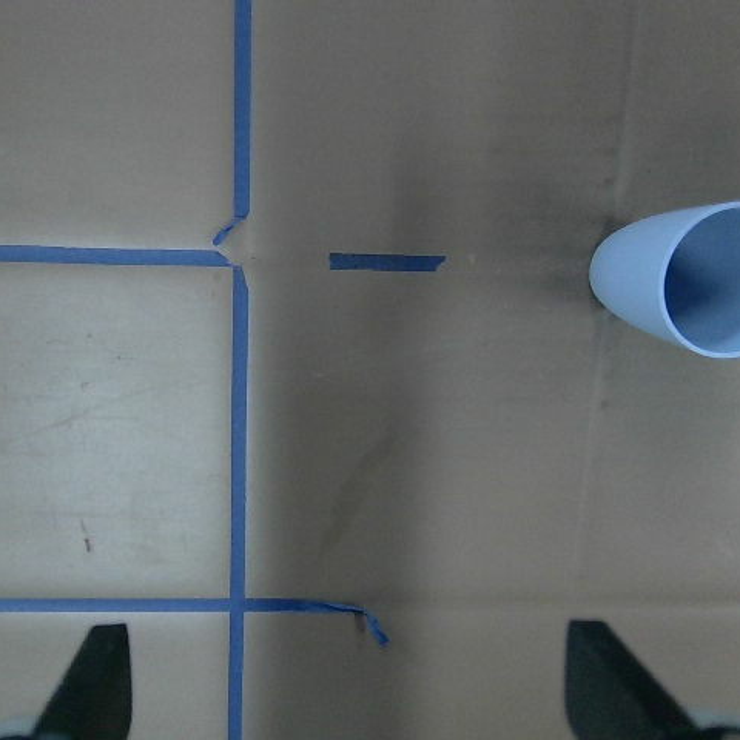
Operator: How much do the fingers need to go left or right to get in line with the cup seen at (x=696, y=276)?
Robot: Right 23.2 cm.
Operator: In the wrist-mounted camera's frame, is an up or a down shift needed to point at the cup seen at (x=696, y=276)?
Robot: Up.
Operator: By how much should the gripper move forward to bring its tips level with the cup seen at (x=696, y=276)?
Robot: 28.6 cm.
